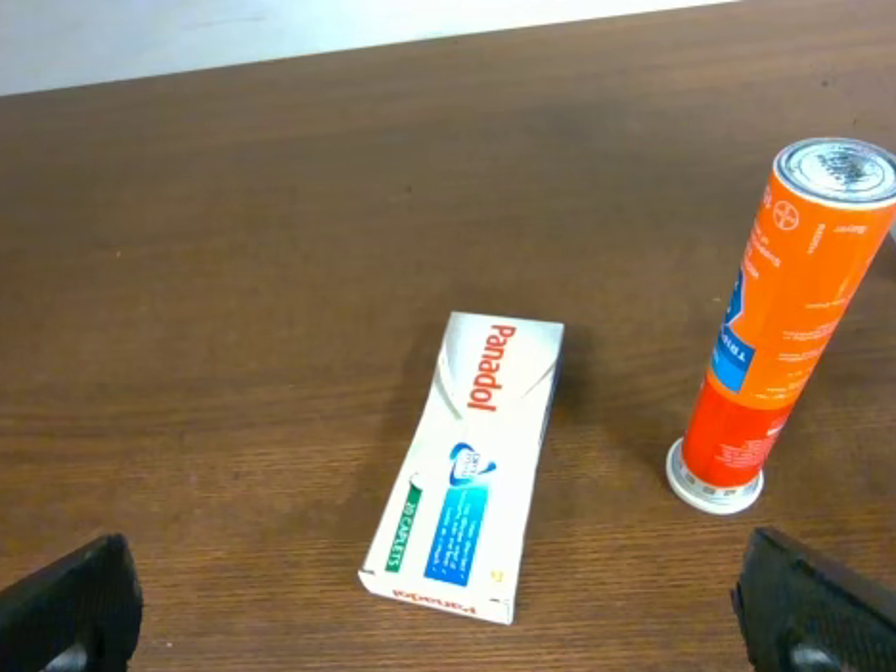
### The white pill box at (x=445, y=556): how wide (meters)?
0.046

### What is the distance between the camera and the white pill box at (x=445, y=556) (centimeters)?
20.3

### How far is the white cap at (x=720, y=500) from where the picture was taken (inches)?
8.9

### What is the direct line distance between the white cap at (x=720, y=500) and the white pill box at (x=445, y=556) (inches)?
4.1

